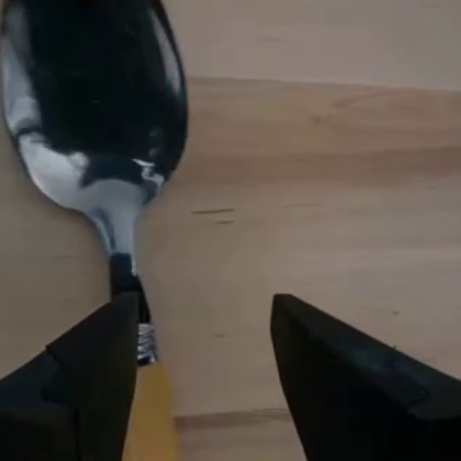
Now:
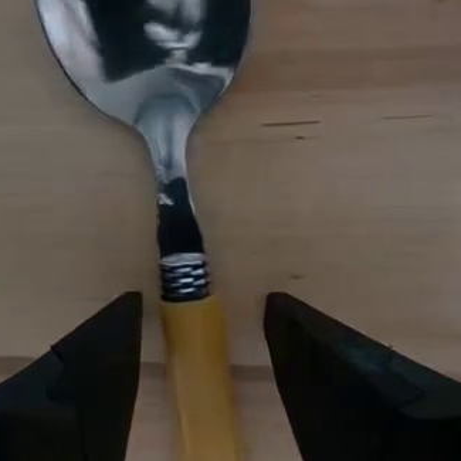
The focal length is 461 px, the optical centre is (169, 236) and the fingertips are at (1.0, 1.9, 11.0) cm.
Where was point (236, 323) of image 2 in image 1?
[175, 381]
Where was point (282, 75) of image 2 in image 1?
[206, 174]
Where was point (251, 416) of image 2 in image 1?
[192, 460]
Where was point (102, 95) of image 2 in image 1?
[57, 193]
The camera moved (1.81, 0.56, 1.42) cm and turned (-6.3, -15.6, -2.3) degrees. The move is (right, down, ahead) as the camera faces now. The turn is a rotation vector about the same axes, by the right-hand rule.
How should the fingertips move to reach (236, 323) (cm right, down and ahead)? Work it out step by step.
In image 1: (175, 381)
Lens distortion: small
With the camera's turn undone = (175, 381) rotated by (6.3, 15.6, 2.3) degrees = (297, 334)
Disparity in x = 297 − 236 = 61 px
Pixels from centre = 297 − 169 = 128 px
Depth = (focal length × move right − pixels from centre × move ahead) ÷ disparity = (461 × 1.81 − 128 × 1.42) ÷ 61 = (834.41 − 181.76) ÷ 61 = 652.65 ÷ 61 = 10.7 cm
Right of the camera = (x − centre x) × depth ÷ focal length = (236 − 169) × 10.7 ÷ 461 = 1.6 cm
Down from the camera = (y − centre y) × depth ÷ focal length = (323 − 236) × 10.7 ÷ 461 = 2.0 cm
Offset = (right, down, depth) − fingertips = (1.6, 2.0, 10.7) − (1.0, 1.9, 11.0) = (0.6, 0.1, -0.3) cm
Between the fingers? yes
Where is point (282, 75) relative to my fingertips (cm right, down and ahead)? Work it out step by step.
In image 1: (206, 174)
Lens distortion: small
With the camera's turn undone = (206, 174) rotated by (6.3, 15.6, 2.3) degrees = (345, 120)
Disparity in x = 345 − 282 = 63 px
Pixels from centre = 345 − 169 = 176 px
Depth = (focal length × move right − pixels from centre × move ahead) ÷ disparity = (461 × 1.81 − 176 × 1.42) ÷ 63 = (834.41 − 249.92) ÷ 63 = 584.49 ÷ 63 = 9.3 cm
Right of the camera = (x − centre x) × depth ÷ focal length = (282 − 169) × 9.3 ÷ 461 = 2.3 cm
Down from the camera = (y − centre y) × depth ÷ focal length = (75 − 236) × 9.3 ÷ 461 = -3.2 cm
Offset = (right, down, depth) − fingertips = (2.3, -3.2, 9.3) − (1.0, 1.9, 11.0) = (1.3, -5.1, -1.7) cm
Between the fingers? no
